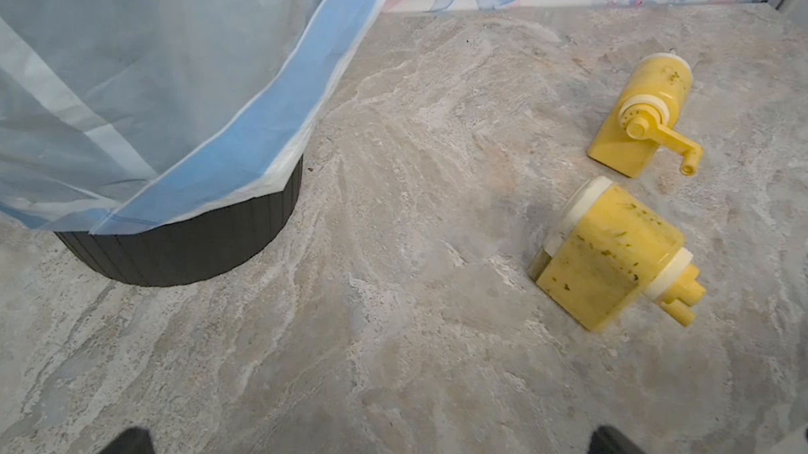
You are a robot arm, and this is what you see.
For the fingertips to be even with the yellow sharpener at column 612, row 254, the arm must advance 6.4 inches.
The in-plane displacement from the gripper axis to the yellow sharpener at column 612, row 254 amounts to 5.7 inches right and 2.7 inches down.
